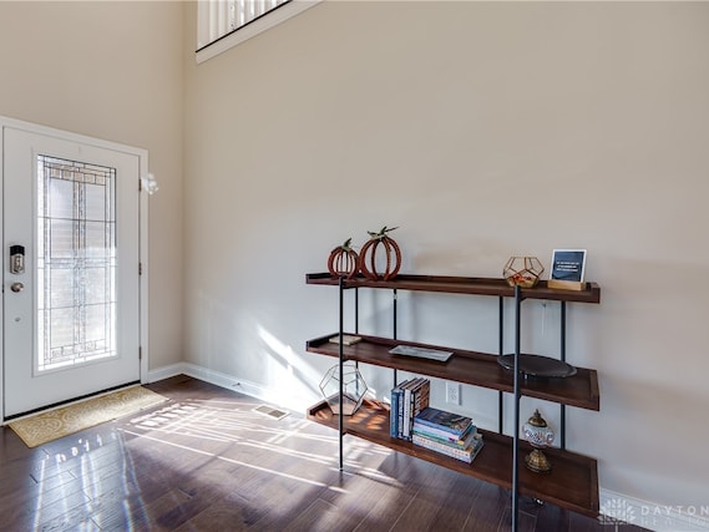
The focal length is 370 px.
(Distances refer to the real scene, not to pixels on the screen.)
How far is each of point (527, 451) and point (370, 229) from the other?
1.44 m

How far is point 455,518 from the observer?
1679mm

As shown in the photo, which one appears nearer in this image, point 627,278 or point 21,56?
point 627,278

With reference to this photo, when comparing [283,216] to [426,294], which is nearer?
[426,294]

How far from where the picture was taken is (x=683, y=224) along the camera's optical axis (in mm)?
1579

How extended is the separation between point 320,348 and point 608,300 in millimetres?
1449

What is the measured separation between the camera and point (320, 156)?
2.54 meters

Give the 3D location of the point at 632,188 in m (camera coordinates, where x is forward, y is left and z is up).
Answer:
(1.66, -1.21, 0.34)

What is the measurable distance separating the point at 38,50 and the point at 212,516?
10.7ft

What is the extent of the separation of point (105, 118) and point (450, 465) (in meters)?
3.48

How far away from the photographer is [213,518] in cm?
163

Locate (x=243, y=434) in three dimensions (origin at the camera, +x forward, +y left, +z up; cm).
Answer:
(239, 74, -111)

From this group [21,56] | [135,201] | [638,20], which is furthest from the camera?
[135,201]

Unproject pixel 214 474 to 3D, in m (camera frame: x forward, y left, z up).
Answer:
(1.96, 0.76, -1.13)

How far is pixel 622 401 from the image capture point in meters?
1.71

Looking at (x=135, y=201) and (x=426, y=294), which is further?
(x=135, y=201)

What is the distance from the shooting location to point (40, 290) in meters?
2.55

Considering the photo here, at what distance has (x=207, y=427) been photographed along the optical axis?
8.08ft

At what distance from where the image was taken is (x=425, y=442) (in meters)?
1.82

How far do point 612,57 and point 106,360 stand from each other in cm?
387

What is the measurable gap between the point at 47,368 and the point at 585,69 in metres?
3.84

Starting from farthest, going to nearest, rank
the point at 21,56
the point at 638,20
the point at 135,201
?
the point at 135,201 → the point at 21,56 → the point at 638,20

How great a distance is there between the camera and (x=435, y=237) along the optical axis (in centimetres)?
212
